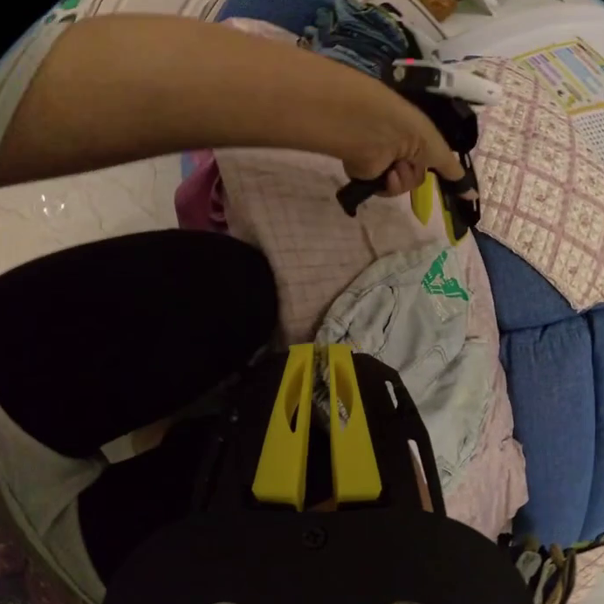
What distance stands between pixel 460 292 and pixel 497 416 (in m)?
0.538

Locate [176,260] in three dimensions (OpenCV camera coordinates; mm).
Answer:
(-192, -69, 361)

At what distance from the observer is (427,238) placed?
0.733 metres

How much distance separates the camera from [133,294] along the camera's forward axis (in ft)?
1.014

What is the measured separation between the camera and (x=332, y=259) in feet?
1.678

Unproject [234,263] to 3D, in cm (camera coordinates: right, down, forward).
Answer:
(-11.4, -6.7, 41.5)

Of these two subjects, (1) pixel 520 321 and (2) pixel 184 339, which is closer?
(2) pixel 184 339

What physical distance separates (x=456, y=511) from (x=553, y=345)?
0.855 metres

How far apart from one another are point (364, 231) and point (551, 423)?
47.81 inches

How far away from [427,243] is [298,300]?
0.522 meters

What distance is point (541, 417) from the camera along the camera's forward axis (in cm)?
70.0

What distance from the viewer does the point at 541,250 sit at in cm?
73.4

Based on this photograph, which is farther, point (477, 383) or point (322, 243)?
point (477, 383)

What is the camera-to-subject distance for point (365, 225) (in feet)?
1.936

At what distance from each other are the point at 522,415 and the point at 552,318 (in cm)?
48.6

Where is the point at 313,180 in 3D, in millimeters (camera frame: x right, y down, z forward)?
(21, -284, 552)

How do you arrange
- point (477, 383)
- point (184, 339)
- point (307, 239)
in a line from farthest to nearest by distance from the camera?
point (477, 383)
point (307, 239)
point (184, 339)

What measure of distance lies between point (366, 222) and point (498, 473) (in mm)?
1086

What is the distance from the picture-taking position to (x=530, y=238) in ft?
2.508

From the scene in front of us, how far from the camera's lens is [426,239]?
729 millimetres

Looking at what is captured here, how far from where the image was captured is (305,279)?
1.533 feet

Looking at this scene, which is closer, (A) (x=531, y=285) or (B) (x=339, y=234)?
(B) (x=339, y=234)

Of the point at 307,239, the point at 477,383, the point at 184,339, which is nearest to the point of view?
the point at 184,339
